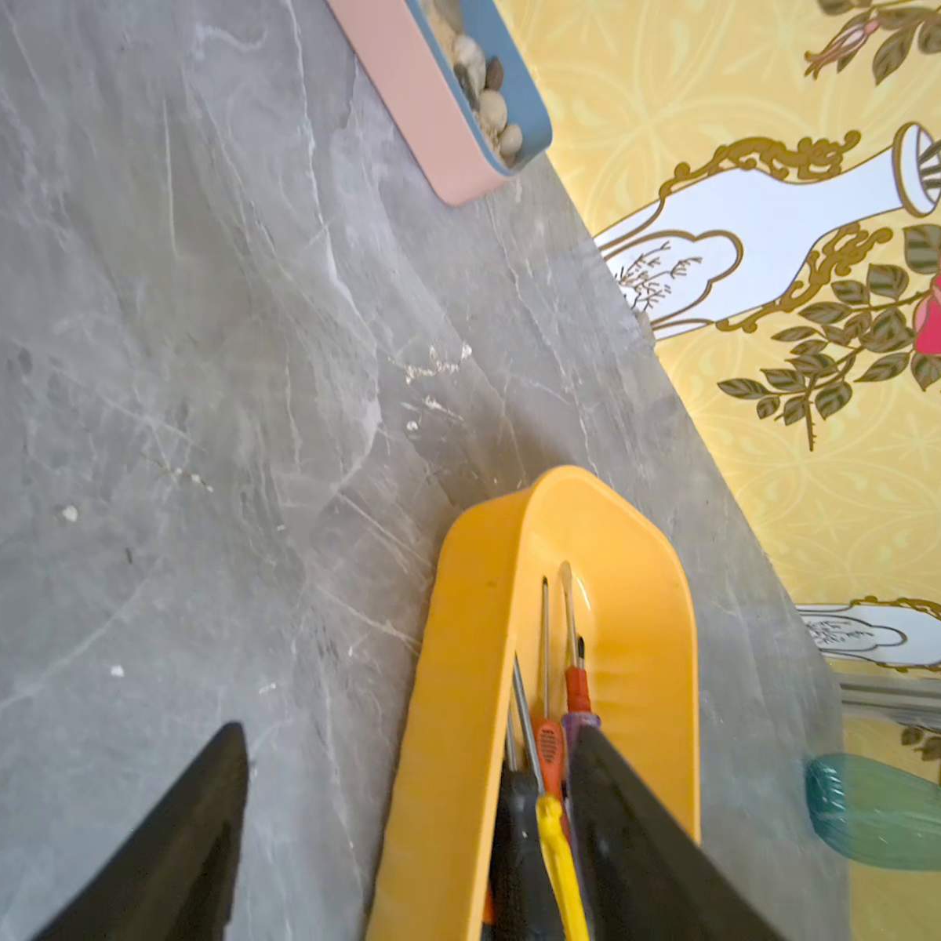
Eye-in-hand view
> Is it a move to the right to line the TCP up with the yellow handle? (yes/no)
yes
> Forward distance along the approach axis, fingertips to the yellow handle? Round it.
3 inches
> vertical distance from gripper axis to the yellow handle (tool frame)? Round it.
down 6 inches
